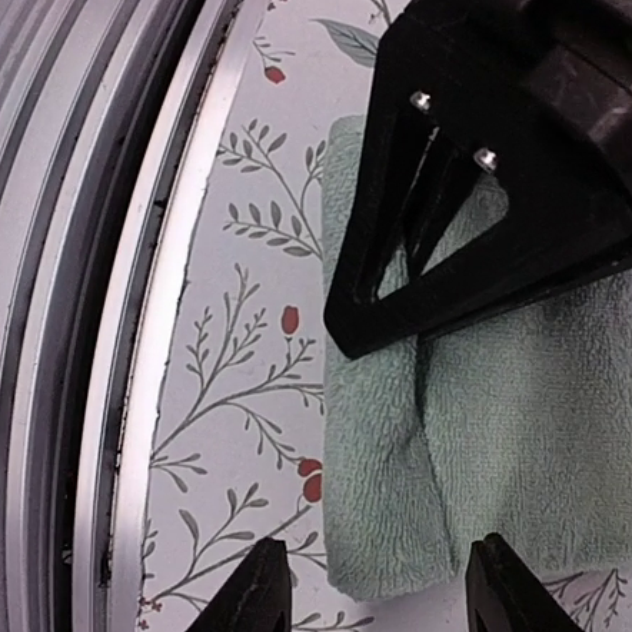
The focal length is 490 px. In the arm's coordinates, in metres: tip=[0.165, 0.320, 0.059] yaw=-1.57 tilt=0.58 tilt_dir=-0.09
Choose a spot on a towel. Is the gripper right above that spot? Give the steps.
Towel: at (565, 426)
Spot straight below the gripper: (374, 532)
Error right in the image ≈ 0.058 m
Error up in the image ≈ 0.022 m
Image right, in the arm's axes = (cos(yaw), sin(yaw)) = (cos(-1.57), sin(-1.57)) = (0.001, -1.000)
Image up, in the arm's axes = (-sin(yaw), cos(yaw)) = (1.000, 0.001)
Move = error right × image right + error up × image up = 0.058 × (0.001, -1.000) + 0.022 × (1.000, 0.001) = (0.022, -0.058) m
New position = tip + move = (0.165, 0.320) + (0.022, -0.058) = (0.187, 0.262) m
Length of the move = √(0.022² + (-0.058)²) = 0.062 m
Lined up (within 0.02 m)? 0.062 ≥ 0.02, so no
